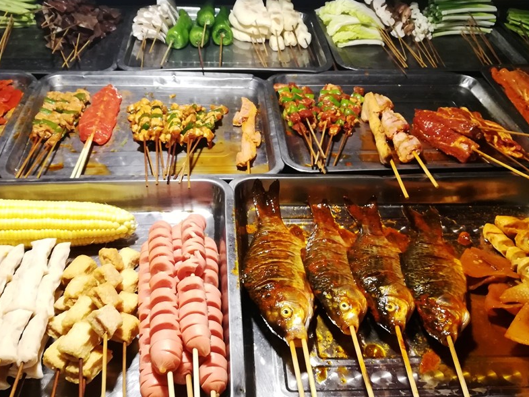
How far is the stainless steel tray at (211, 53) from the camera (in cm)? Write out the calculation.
Edge pixels: (119, 50), (329, 50)
Actual size: about 40.5 cm
Size in the image = 329 - 119 = 210 px
Focal length: about 460 px
Depth = focal length * actual size / size in the image = 460 * 40.5 / 210 = 88.7 cm
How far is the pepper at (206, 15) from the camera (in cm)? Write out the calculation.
Edge pixels: (209, 3), (209, 28)
Actual size: about 4.8 cm
Size in the image = 28 - 3 = 25 px
Depth = focal length * actual size / size in the image = 460 * 4.8 / 25 = 88.3 cm
